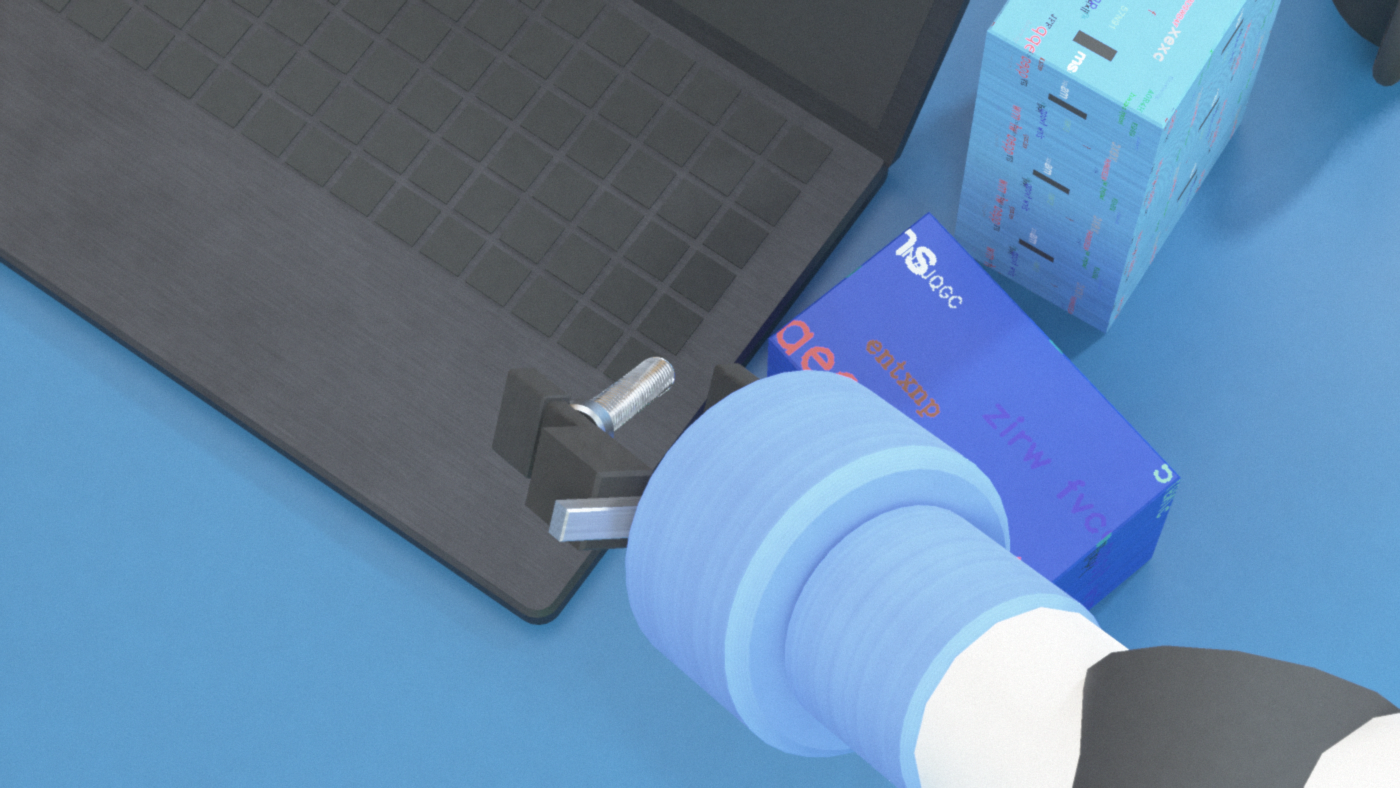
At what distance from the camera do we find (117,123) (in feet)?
3.99

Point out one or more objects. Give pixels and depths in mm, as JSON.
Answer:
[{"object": "box", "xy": [1100, 137], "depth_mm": 1076}]

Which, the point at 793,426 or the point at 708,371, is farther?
the point at 708,371

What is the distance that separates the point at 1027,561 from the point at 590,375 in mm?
176

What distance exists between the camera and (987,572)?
783 millimetres

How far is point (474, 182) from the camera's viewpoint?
3.956 ft

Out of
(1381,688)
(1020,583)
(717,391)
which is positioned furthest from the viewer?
(1381,688)

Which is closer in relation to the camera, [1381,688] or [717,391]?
[717,391]

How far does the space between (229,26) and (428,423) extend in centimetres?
16.2

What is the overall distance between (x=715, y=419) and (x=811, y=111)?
0.40 metres

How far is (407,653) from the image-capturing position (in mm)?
1160

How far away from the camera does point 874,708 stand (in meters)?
0.78

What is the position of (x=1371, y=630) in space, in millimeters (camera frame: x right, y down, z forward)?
(219, 77, 1162)

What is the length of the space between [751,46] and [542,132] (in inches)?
3.03

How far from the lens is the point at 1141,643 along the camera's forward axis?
1161 millimetres

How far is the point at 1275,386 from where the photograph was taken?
1.19 m

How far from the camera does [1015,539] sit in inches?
42.87

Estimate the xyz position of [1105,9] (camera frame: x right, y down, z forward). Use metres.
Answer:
(0.121, -0.114, 1.060)
